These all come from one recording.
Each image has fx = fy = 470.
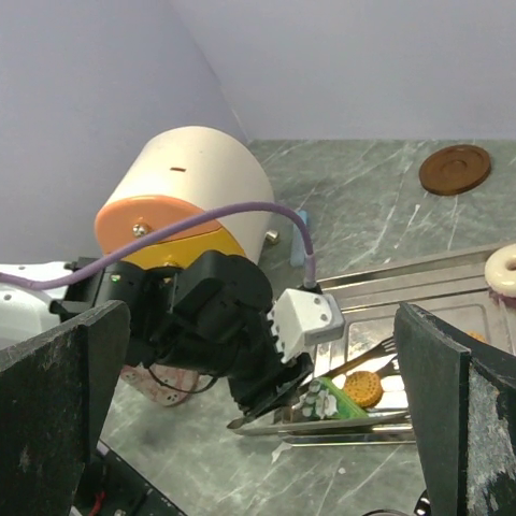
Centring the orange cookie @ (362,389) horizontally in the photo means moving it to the left.
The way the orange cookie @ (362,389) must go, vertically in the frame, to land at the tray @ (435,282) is up.
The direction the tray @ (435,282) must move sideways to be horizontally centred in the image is left.
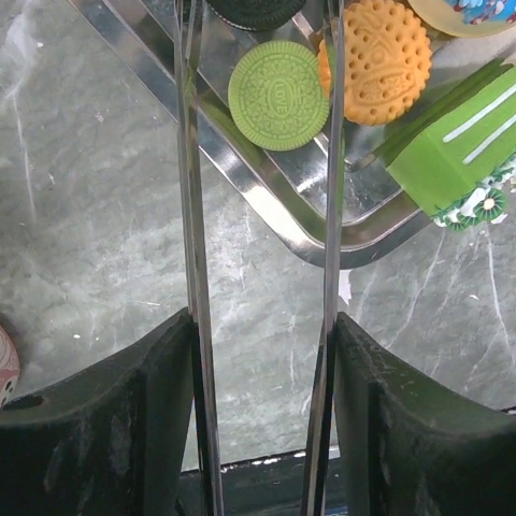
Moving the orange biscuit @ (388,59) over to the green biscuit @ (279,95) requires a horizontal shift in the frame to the left.
